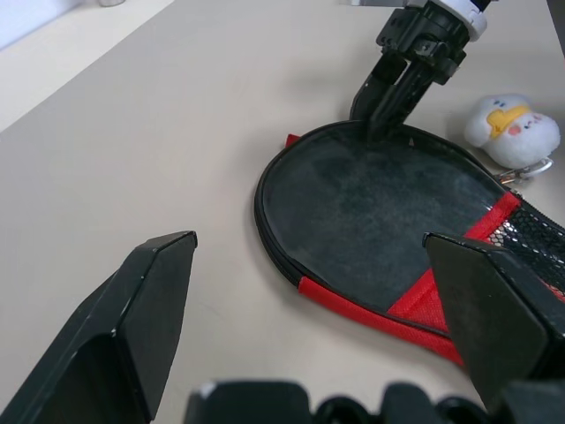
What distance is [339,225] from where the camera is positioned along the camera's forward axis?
252 millimetres

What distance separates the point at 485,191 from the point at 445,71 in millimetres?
94

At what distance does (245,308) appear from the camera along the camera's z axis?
224 mm

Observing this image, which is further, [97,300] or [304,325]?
[304,325]

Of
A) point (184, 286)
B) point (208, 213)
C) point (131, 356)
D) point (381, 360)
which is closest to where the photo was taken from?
point (131, 356)

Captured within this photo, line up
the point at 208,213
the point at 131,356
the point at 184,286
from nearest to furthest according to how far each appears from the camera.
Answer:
the point at 131,356 < the point at 184,286 < the point at 208,213

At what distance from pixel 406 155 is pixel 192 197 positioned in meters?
0.180

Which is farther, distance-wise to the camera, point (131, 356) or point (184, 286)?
point (184, 286)

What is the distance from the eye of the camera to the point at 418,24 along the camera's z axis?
0.244 metres

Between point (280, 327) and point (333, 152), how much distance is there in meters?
0.151

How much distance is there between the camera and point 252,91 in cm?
37.9

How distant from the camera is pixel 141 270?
0.070 m

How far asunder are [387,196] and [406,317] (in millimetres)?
97

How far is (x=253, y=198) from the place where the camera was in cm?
28.3

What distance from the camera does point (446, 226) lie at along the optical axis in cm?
24.8

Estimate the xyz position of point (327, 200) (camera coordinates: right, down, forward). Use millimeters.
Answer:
(34, -10, 266)

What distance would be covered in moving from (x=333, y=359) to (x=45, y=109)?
417 millimetres

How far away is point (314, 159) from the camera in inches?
11.39

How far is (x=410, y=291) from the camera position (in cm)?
21.5

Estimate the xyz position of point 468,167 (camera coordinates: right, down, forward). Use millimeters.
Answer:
(144, -36, 270)

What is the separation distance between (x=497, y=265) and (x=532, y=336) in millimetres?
16

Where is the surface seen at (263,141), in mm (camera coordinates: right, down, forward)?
(-18, -67, 327)

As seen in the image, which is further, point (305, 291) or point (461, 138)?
point (461, 138)
